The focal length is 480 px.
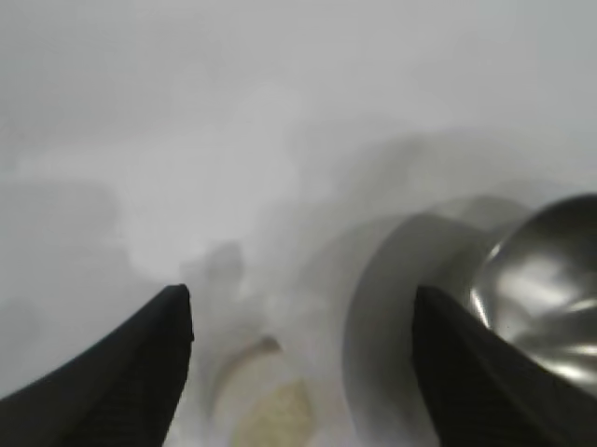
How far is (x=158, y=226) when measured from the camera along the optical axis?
273 millimetres

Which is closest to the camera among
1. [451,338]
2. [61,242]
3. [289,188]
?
[451,338]

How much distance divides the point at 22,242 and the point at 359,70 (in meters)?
0.23

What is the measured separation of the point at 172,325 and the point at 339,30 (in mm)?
274

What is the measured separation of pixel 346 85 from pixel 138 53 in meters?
0.13

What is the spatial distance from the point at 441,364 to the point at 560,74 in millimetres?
377

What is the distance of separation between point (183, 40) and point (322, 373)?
22.0 cm

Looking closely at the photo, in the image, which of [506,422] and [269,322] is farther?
[269,322]

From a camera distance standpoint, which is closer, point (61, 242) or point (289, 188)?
point (61, 242)

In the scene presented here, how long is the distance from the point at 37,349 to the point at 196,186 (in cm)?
11.7

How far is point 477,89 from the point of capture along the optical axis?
1.202 ft

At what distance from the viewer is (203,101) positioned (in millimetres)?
290

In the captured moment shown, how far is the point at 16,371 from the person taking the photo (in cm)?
24.2

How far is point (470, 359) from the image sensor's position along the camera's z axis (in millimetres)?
89

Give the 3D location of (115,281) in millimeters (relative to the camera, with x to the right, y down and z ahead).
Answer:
(-102, 38, 262)

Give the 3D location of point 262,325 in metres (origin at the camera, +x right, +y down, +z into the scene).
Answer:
(-0.025, 0.069, 0.289)

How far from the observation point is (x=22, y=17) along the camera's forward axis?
26.0 cm

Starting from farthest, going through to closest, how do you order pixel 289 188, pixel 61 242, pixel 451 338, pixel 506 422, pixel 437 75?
pixel 437 75, pixel 289 188, pixel 61 242, pixel 451 338, pixel 506 422

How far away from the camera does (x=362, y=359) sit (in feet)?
1.02

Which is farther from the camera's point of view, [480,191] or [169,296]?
[480,191]

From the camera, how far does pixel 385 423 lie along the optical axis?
1.028ft

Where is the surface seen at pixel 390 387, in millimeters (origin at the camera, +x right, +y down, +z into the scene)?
(56, 116, 316)

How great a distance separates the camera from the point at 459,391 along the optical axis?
0.310 feet
